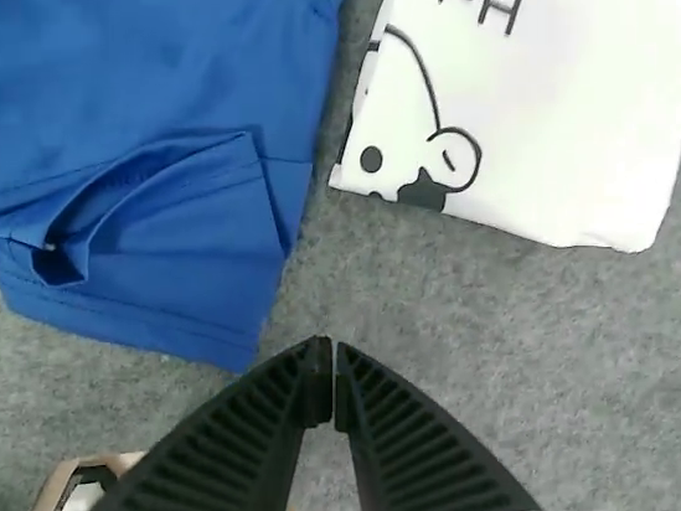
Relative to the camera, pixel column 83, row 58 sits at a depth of 22.7 centimetres.
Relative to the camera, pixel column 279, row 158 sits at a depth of 23.5 centimetres.
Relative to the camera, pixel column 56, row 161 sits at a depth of 22.8 centimetres.
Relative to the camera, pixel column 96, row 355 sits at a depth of 25.1 centimetres.
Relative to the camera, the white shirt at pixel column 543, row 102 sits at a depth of 24.1 centimetres.
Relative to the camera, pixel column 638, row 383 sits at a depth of 28.1 centimetres.
